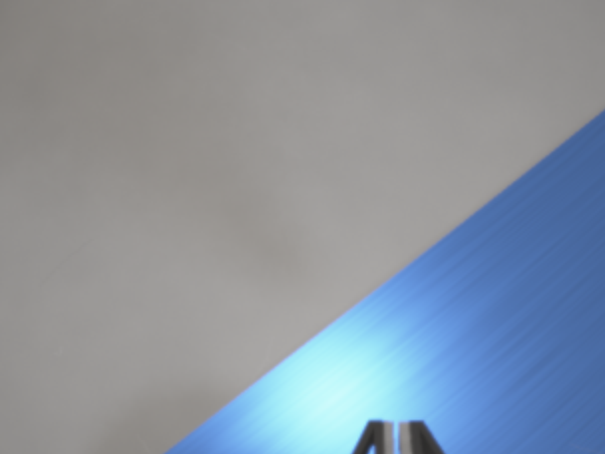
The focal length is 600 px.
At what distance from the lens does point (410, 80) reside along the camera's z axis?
0.177 m

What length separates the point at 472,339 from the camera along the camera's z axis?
157 mm

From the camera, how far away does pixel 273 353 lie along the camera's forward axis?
161 mm

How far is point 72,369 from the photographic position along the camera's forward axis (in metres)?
0.165

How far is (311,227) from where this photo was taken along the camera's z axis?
0.553 ft

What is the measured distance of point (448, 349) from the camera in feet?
0.516

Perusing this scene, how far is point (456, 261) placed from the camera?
163 millimetres

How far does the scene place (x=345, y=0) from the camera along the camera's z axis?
0.185 metres
